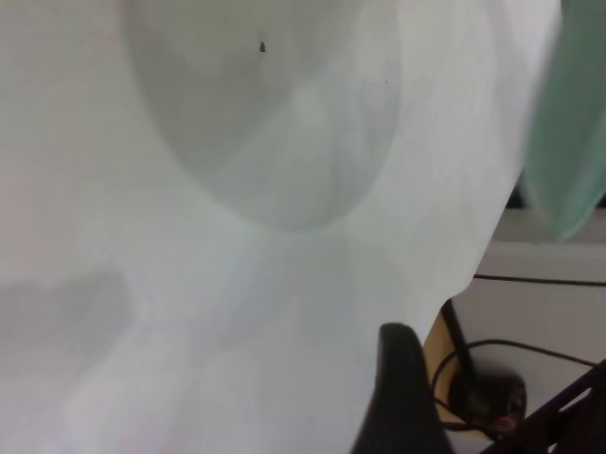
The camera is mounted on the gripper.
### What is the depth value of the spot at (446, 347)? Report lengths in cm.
Roughly 201.9 centimetres

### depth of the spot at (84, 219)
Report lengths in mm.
Roughly 200 millimetres

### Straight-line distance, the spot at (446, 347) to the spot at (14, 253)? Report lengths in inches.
Roughly 77.3 inches

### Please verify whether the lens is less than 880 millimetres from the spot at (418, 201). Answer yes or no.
Yes

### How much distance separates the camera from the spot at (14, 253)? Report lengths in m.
Roughly 0.181 metres

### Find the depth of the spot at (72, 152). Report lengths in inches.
Roughly 7.7 inches

